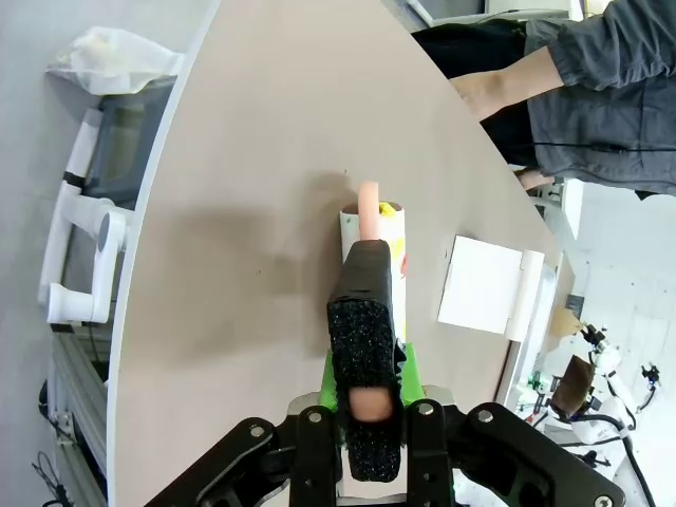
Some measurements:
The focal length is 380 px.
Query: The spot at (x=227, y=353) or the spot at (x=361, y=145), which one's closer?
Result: The spot at (x=227, y=353)
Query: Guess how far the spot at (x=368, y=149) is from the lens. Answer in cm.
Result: 27.4cm
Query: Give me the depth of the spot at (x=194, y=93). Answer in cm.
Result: 16.3cm
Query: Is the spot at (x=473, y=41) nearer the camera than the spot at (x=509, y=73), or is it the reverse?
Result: The spot at (x=509, y=73)
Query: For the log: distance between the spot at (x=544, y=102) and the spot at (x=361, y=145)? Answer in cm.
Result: 45.9cm
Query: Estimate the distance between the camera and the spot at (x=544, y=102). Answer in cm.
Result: 53.5cm
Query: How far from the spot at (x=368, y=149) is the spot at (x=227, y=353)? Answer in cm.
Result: 17.5cm
